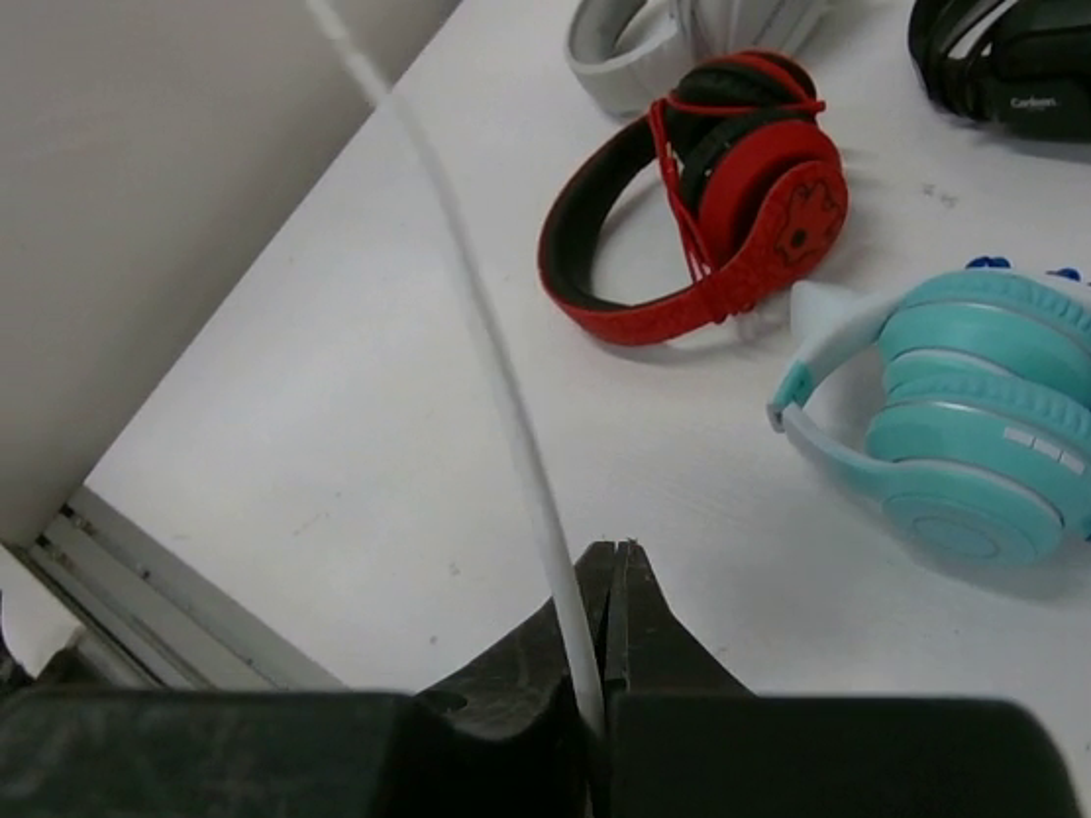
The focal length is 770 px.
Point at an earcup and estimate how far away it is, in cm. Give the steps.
Pixel: (1001, 460)
Edge pixels: (969, 555), (1005, 377)
Span in the image = sqrt((1005 - 969)**2 + (555 - 377)**2) = 182 px
Physical span ~ 6.9 cm
Distance from the camera = focal length * physical span / span in the image = 770 * 6.9 / 182 = 29.2 cm
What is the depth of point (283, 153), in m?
0.72
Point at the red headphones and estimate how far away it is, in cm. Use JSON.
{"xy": [756, 197], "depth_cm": 37.5}
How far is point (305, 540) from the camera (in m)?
0.48
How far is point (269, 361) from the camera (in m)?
0.59
